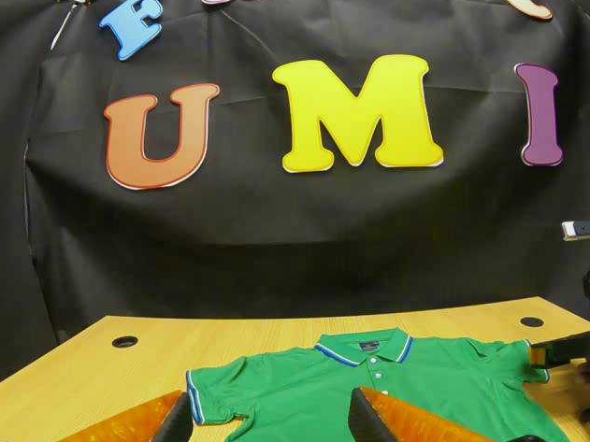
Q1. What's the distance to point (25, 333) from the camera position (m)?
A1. It's 0.559 m away.

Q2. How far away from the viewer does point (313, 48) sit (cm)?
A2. Roughly 61.0 cm.

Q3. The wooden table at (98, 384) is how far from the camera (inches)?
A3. I'd estimate 13.4 in.

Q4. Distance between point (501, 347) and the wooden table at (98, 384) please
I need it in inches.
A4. 26.8 in

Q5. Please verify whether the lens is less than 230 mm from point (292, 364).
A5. No

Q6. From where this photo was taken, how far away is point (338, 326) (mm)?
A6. It's about 591 mm away.

